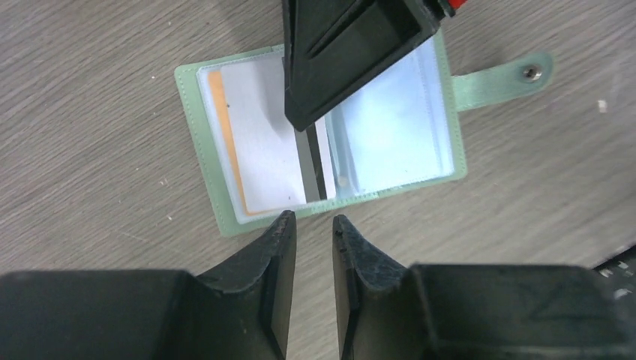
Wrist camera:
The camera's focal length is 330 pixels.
sensor-to-pixel (x=141, y=206) distance: 20.1 centimeters
distance camera to the white card at (x=258, y=150): 19.7 centimeters
pixel (x=337, y=94) camera depth: 14.4 centimeters
measured depth of the sage-green fold-over card holder at (x=397, y=135): 20.0 centimeters
straight-line distance the white card at (x=258, y=150) to the sage-green fold-over card holder at (x=397, y=135): 8.6 centimeters
depth to pixel (x=362, y=172): 20.1 centimeters
pixel (x=192, y=73) distance to camera: 19.2 centimeters
